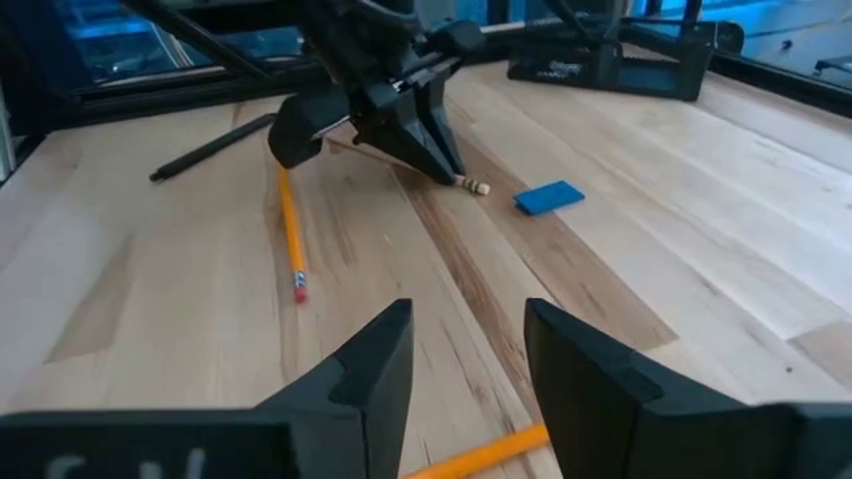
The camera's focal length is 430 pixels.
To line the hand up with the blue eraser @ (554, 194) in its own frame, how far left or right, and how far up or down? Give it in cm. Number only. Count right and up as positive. (7.3, -2.2)
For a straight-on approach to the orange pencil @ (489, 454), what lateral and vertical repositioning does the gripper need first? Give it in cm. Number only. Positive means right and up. (1.0, -8.0)
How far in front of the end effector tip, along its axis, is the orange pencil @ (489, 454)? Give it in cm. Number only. 3.1
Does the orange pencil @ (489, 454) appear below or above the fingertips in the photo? below
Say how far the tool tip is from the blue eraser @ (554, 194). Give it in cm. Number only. 21.4
